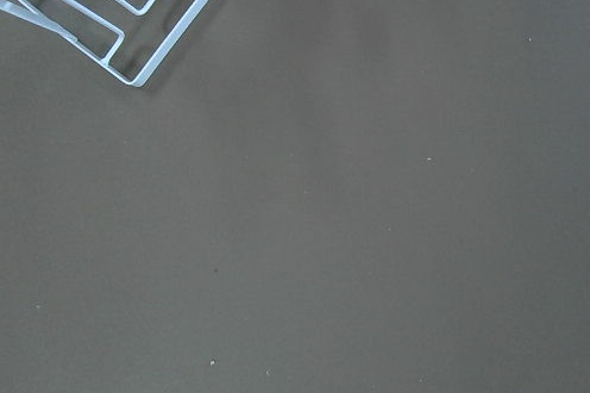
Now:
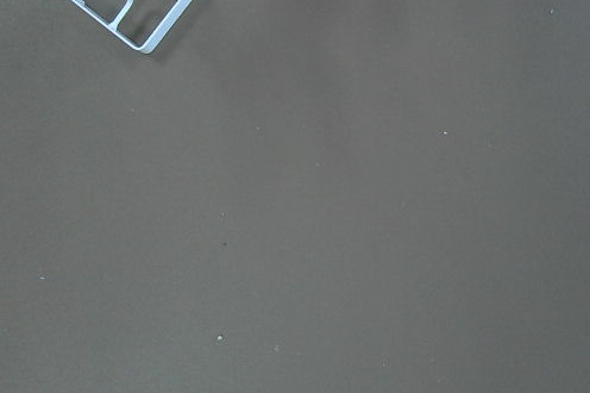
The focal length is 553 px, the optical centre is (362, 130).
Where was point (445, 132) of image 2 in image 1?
[429, 158]
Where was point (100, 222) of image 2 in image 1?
[94, 252]
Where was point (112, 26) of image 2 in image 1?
[104, 62]
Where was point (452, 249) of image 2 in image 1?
[438, 272]
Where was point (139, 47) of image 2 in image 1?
[131, 81]
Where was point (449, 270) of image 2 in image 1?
[435, 293]
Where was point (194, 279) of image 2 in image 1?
[187, 306]
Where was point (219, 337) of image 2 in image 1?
[212, 362]
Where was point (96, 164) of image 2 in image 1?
[90, 196]
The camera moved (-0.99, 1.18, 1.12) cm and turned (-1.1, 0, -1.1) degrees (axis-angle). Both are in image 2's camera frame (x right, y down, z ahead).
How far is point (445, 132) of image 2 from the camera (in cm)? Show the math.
In image 1: (429, 158)
Lens distortion: small
Corrected for the turn = (429, 158) rotated by (1.1, 0, 1.1) degrees = (428, 149)
Parallax in x = 428 − 445 = -17 px
Pixels from centre = 428 − 362 = 66 px
Depth = (focal length × move right − pixels from centre × move ahead) ÷ parallax = (553 × (-0.99) − 66 × 1.12) ÷ (-17) = (-547.47 − 73.92) ÷ (-17) = -621.39 ÷ (-17) = 36.6 cm
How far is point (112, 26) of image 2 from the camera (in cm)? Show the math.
In image 1: (104, 62)
Lens distortion: small
Corrected for the turn = (104, 62) rotated by (1.1, 0, 1.1) degrees = (105, 46)
Parallax in y = 46 − 26 = 20 px
Pixels from centre = 46 − 130 = -84 px
Depth = (focal length × move down − pixels from centre × move ahead) ÷ parallax = (553 × 1.18 − (-84) × 1.12) ÷ 20 = (652.54 − (-94.08)) ÷ 20 = 746.62 ÷ 20 = 37.3 cm
